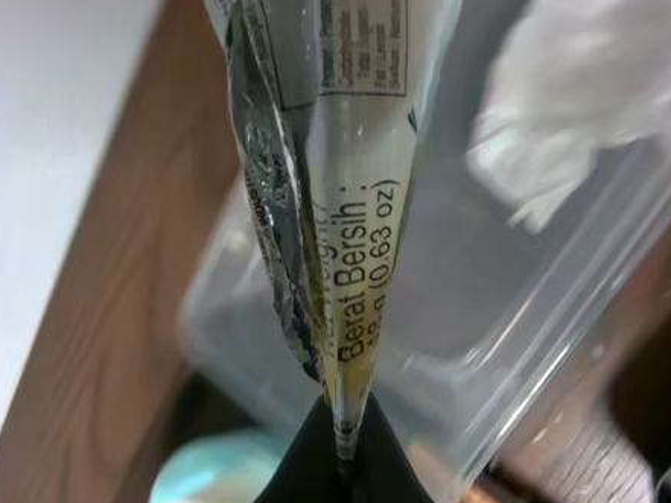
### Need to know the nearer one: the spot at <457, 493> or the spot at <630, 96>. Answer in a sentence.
That's the spot at <630, 96>.

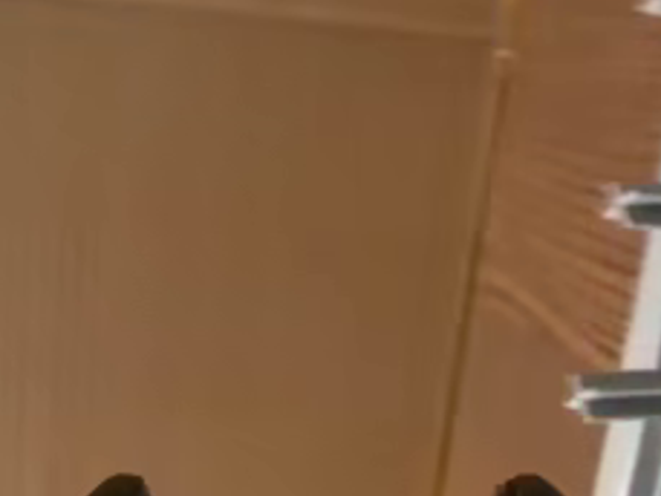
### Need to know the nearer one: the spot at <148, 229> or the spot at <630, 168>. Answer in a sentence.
That's the spot at <630, 168>.

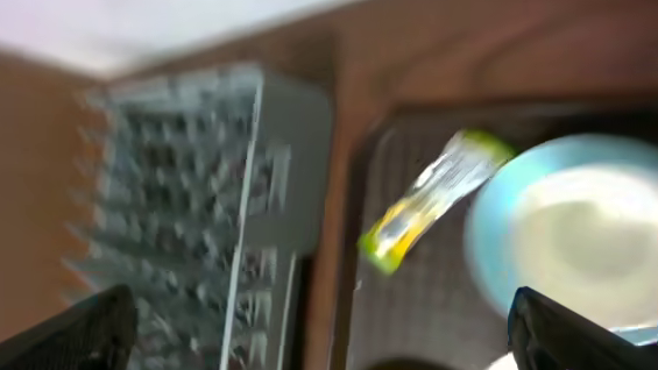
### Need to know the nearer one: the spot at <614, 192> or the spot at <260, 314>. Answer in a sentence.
That's the spot at <614, 192>.

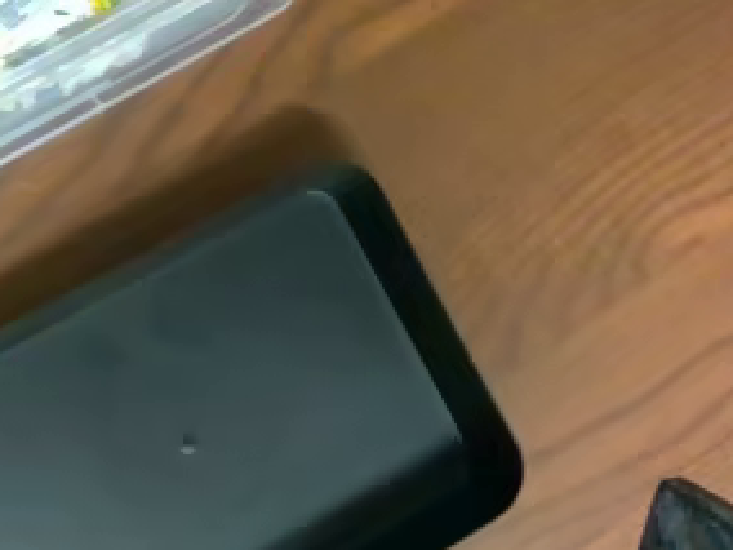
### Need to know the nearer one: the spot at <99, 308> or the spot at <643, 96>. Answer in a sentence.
That's the spot at <99, 308>.

